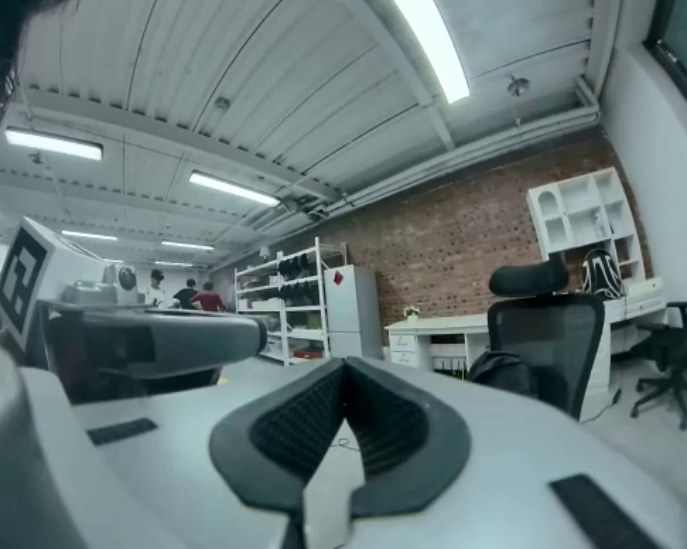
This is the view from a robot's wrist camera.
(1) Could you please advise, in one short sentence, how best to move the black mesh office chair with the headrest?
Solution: Hold it firmly by the backrest and push it slowly, keeping clear of the desk.
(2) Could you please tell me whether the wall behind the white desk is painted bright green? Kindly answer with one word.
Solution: No
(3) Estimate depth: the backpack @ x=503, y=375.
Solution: 0.61 m.
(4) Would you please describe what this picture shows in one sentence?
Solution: It shows a wide-angle view of a workshop or office with a dark gripper over a pale surface in front, and shelves, a white desk, chairs, a brick wall and a few people beyond.
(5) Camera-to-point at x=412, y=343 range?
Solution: 2.11 m.
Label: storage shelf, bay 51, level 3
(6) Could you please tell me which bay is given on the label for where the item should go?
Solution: Bay 51
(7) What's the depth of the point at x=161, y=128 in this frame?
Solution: 1.37 m.
